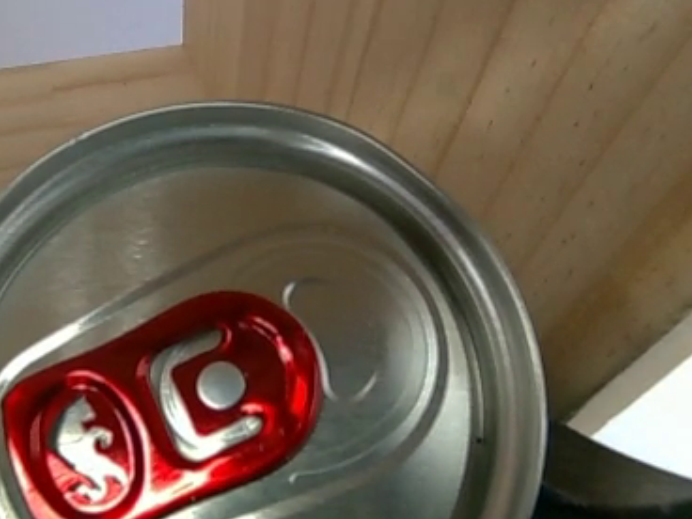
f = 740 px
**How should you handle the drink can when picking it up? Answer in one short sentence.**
Grip it gently around its sides and keep it upright so it doesn't dent or get shaken.

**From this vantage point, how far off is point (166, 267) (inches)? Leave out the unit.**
2.9

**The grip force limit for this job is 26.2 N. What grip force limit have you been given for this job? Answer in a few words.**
26.2 N

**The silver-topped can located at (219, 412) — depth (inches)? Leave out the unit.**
2.8

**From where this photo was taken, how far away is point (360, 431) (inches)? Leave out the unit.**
2.8

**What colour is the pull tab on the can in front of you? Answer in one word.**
Red

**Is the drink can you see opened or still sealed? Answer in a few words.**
Still sealed

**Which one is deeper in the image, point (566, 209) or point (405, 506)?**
point (566, 209)

